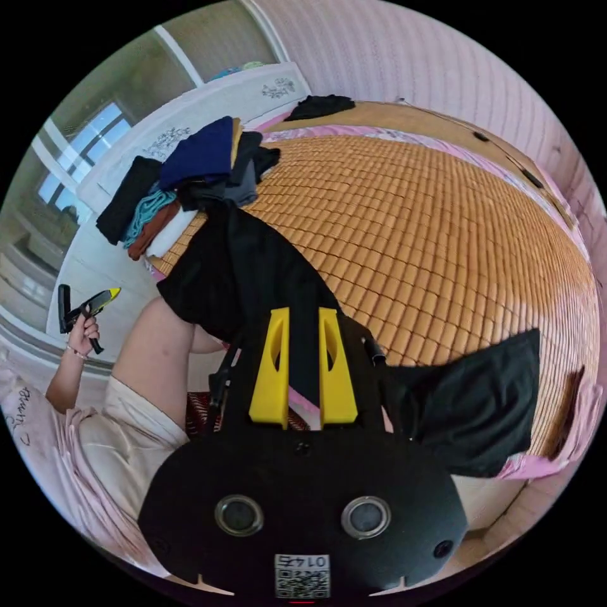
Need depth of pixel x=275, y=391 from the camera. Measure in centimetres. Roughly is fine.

7

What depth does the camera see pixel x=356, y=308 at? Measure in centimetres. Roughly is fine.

27

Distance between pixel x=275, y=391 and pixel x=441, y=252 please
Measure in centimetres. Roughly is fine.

35

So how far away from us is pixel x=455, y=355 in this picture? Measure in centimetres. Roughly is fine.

20

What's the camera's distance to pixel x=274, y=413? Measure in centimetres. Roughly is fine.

6

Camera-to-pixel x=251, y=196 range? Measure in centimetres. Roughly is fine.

46

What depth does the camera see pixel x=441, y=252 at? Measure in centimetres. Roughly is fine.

26

